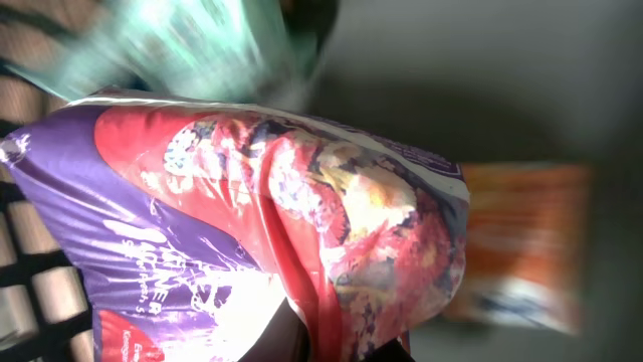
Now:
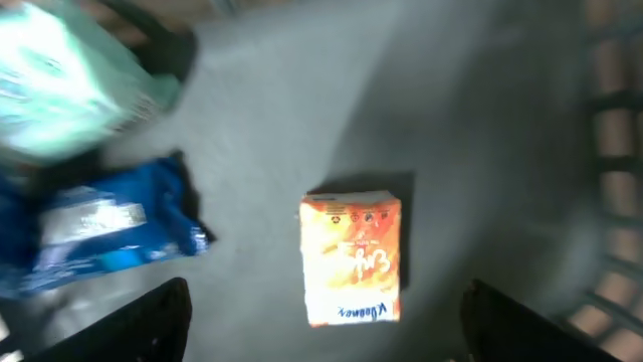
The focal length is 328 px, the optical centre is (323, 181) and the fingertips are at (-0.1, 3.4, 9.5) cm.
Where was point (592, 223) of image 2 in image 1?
out of view
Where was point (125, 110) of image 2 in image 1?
[268, 66]
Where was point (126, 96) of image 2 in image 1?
[270, 50]
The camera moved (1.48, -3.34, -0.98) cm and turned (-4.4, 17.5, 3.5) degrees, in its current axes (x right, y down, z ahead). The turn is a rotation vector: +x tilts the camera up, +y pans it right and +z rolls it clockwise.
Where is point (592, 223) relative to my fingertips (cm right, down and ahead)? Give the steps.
Same point in image 1: out of view, so can't triangulate
Depth ≈ 19.7 cm
Right of the camera ≈ 16.4 cm
Down from the camera ≈ 2.6 cm
From the fingertips = (right, down, depth) - fingertips = (16.4, 2.6, 19.7) - (-0.1, 3.4, 9.5) = (16.5, -0.8, 10.2) cm
Is that point where the fingertips would close? no
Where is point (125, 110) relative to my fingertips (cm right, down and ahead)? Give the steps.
Same point in image 1: (268, 66)
Lens distortion: small
Corrected for the turn = (268, 66) rotated by (4.4, -17.5, -3.5) degrees = (143, 29)
Shift in y = 29 - 110 = -81 px
Pixels from centre = 29 - 181 = -152 px
Depth = (focal length × move down - pixels from centre × move ahead) / shift = (328 × (-3.34) - (-152) × (-0.98)) / (-81) = (-1095.52 - 148.96) / (-81) = -1244.48 / (-81) = 15.4 cm
Right of the camera ≈ -9.5 cm
Down from the camera ≈ -3.4 cm
From the fingertips = (right, down, depth) - fingertips = (-9.5, -3.4, 15.4) - (-0.1, 3.4, 9.5) = (-9.4, -6.8, 5.9) cm
Is that point where the fingertips would close? no
